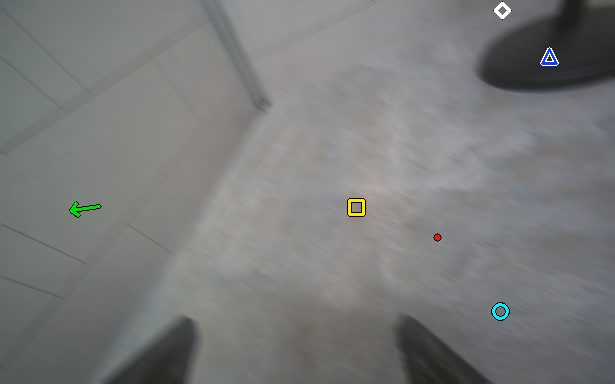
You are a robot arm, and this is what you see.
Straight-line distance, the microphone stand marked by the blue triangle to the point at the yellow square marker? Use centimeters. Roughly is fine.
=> Approx. 22 centimetres.
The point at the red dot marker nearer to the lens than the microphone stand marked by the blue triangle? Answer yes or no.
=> Yes.
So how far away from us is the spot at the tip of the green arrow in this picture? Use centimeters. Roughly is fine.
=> Approx. 25 centimetres.
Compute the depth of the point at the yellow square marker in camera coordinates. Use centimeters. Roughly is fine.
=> Approx. 20 centimetres.
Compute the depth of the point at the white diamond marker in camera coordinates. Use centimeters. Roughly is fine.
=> Approx. 31 centimetres.
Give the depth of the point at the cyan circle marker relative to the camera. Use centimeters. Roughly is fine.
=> Approx. 12 centimetres.
